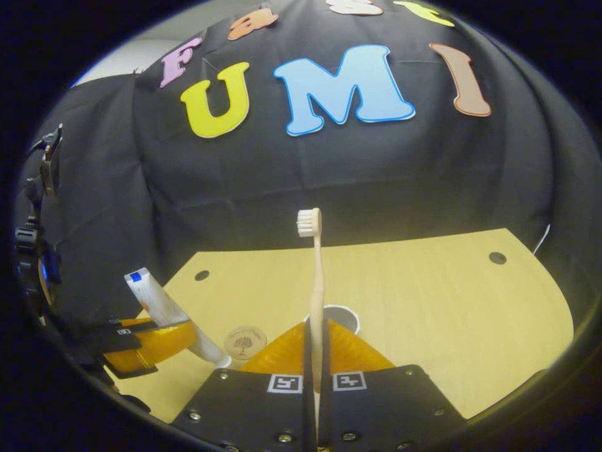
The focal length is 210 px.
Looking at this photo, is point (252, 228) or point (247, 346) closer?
point (247, 346)

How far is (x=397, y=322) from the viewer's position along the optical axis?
28.1cm

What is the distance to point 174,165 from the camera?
21.70 inches

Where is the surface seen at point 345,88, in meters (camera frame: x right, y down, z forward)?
(0.102, -0.394, 0.384)

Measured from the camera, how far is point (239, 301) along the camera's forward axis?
401mm

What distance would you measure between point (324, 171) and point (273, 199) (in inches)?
7.18

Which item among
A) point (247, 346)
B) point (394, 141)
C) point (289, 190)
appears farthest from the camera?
point (289, 190)

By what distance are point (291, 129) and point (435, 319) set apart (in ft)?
1.937

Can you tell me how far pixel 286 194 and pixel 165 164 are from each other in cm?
44.3

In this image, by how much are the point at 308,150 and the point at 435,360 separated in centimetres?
57.1

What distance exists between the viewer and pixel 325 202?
52.1cm

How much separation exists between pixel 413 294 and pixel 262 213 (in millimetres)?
486

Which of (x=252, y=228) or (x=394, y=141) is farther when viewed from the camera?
(x=252, y=228)

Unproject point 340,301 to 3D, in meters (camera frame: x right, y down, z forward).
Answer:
(0.077, 0.170, 0.367)

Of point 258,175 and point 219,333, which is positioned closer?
point 219,333

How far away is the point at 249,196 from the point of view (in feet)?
1.990

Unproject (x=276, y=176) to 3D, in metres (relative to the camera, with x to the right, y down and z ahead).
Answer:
(-0.071, -0.157, 0.550)

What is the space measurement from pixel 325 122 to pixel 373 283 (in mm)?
452

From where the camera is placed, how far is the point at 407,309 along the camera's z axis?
1.004 feet

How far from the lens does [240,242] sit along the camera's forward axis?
700mm

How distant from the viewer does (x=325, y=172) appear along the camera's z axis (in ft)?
1.610

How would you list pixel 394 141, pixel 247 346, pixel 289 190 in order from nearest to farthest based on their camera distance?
pixel 247 346 < pixel 394 141 < pixel 289 190

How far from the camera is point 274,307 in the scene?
0.373m
